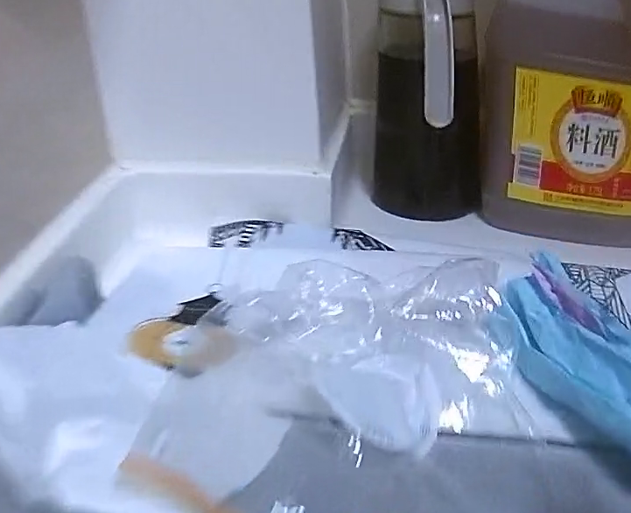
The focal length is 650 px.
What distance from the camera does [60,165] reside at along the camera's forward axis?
382 mm

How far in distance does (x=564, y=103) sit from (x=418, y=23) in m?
0.109

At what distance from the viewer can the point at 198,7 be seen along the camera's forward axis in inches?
15.47

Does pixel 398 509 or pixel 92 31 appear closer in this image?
pixel 398 509

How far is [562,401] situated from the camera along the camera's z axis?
29.4 cm

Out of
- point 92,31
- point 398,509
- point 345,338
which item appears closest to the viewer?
point 398,509

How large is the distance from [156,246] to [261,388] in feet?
0.554

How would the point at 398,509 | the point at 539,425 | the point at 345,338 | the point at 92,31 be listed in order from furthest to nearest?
the point at 92,31, the point at 345,338, the point at 539,425, the point at 398,509

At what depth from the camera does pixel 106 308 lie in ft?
1.226

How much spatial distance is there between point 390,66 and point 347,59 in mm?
78

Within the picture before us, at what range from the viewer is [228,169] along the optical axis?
0.445 metres

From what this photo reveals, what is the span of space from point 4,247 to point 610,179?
39.5 centimetres

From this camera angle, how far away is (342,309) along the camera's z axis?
37.5 centimetres

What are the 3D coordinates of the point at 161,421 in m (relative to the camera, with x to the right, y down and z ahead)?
(-0.072, 0.077, 0.295)

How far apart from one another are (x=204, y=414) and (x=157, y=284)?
0.125m

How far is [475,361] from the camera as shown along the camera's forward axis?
331 millimetres

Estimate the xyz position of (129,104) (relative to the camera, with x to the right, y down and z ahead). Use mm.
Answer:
(-124, -108, 432)

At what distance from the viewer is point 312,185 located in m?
0.439

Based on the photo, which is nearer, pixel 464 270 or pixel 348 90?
pixel 464 270

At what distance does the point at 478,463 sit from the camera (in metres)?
0.273

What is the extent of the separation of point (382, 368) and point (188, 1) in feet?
0.833

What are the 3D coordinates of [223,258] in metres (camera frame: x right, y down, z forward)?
(-0.060, 0.001, 0.429)

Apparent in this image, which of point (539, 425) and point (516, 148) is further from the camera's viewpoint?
point (516, 148)
